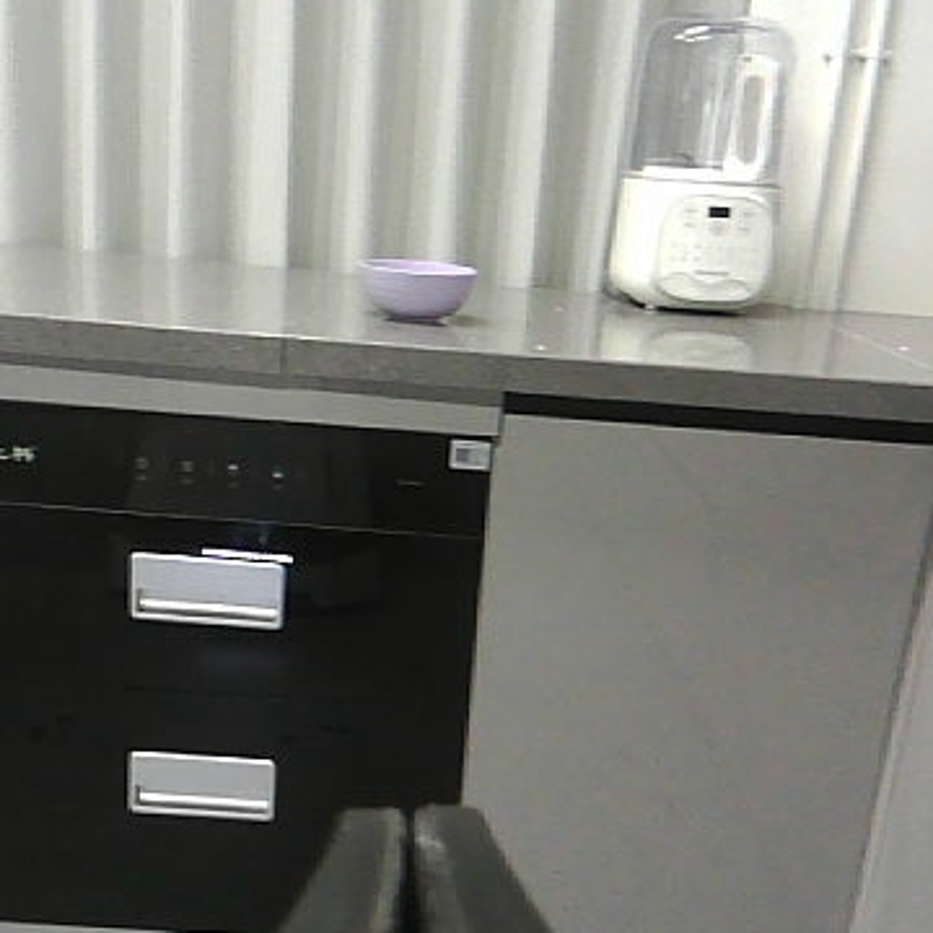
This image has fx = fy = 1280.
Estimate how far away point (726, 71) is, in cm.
166.1
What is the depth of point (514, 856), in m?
1.504
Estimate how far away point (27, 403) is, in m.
1.315
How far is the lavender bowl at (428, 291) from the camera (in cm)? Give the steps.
Physical span ≈ 11.5 cm
Endpoints: (366, 291), (470, 291)
Span in the image = 470 - 366 = 104 px
Distance from the camera = focal length × physical span / span in the image = 1280 × 11.5 / 104 = 141.5 cm
